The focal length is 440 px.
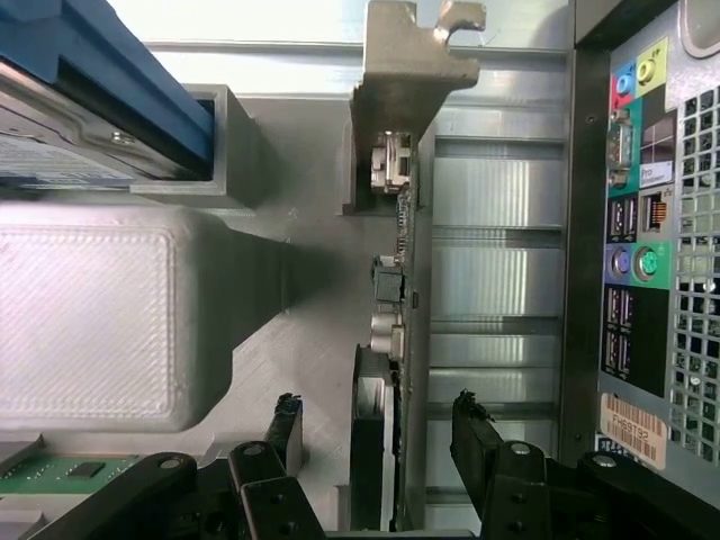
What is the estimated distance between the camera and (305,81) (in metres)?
0.20

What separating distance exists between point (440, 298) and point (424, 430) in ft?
0.20

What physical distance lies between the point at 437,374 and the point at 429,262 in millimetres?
51

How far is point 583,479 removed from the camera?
9.6 centimetres

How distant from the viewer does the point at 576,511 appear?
89 mm

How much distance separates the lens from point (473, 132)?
198 mm

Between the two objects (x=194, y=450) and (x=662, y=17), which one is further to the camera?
(x=194, y=450)

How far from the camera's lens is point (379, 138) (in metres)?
0.12

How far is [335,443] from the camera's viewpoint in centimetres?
19.7

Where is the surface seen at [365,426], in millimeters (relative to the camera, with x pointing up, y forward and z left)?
(-41, 119, -2)

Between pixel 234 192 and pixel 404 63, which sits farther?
pixel 234 192

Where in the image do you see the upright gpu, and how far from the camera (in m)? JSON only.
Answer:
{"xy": [377, 461], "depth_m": 0.119}

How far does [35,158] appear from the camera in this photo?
126mm

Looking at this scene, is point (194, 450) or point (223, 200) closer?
point (223, 200)

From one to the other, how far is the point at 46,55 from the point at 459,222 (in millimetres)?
160

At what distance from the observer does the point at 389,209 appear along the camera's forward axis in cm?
18.5

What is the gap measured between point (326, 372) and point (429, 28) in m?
0.15

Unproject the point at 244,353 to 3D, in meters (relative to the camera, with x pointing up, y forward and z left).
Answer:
(-0.034, 0.194, 0.050)
